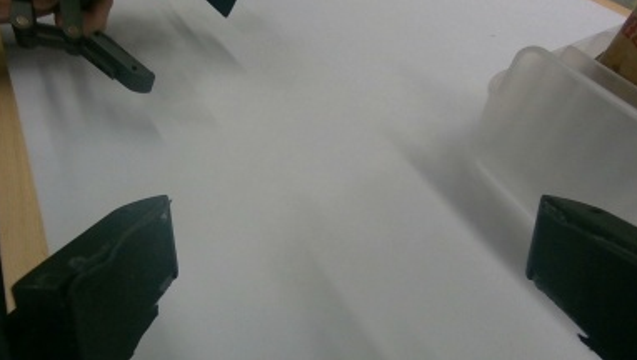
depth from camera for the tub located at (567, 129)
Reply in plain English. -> In this image, the depth of the tub located at (567, 129) is roughly 163 mm.
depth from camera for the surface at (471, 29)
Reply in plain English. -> In this image, the depth of the surface at (471, 29) is roughly 329 mm.
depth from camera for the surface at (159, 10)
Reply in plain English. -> In this image, the depth of the surface at (159, 10) is roughly 340 mm.
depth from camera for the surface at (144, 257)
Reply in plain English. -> In this image, the depth of the surface at (144, 257) is roughly 73 mm.
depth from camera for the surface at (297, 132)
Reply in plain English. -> In this image, the depth of the surface at (297, 132) is roughly 256 mm.
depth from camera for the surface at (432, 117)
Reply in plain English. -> In this image, the depth of the surface at (432, 117) is roughly 265 mm.
